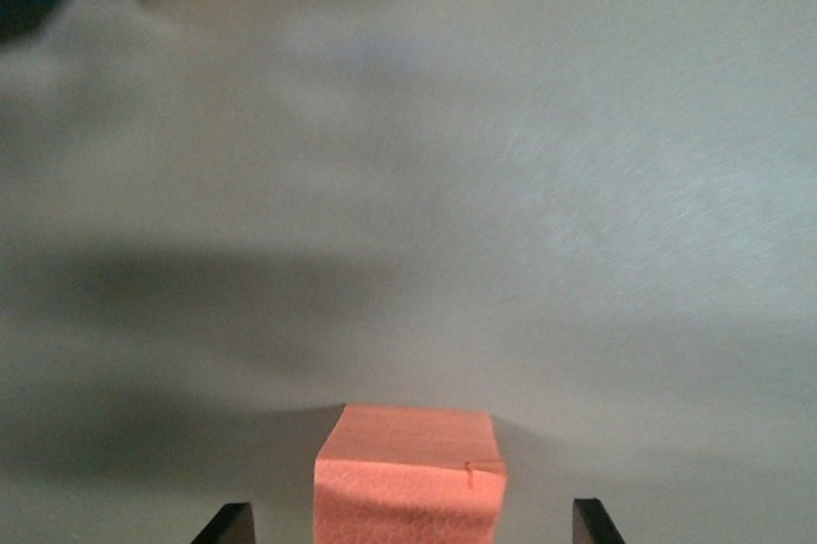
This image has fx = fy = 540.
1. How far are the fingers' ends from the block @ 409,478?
Approximately 1.0 cm
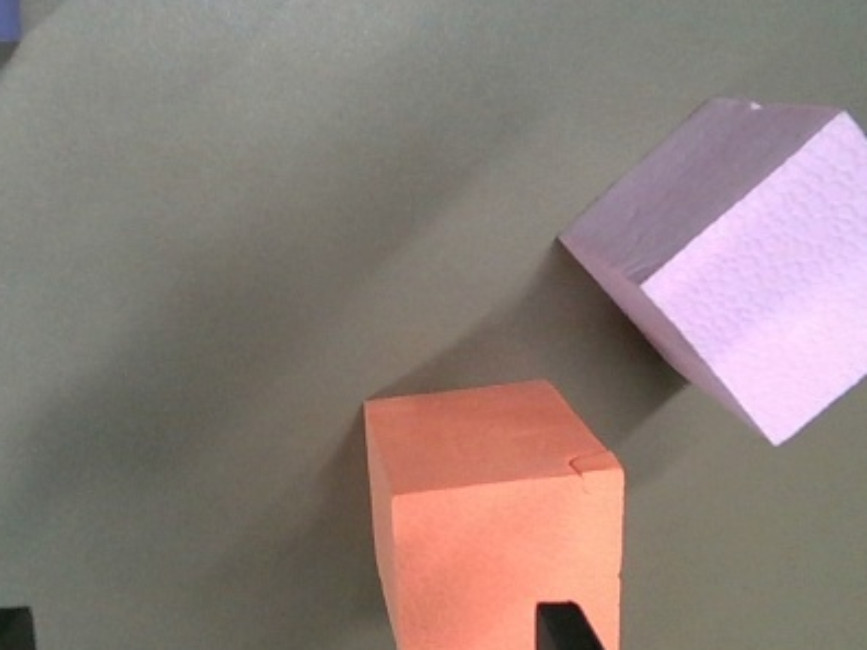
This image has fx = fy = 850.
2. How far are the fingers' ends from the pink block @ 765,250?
Approximately 13.4 cm
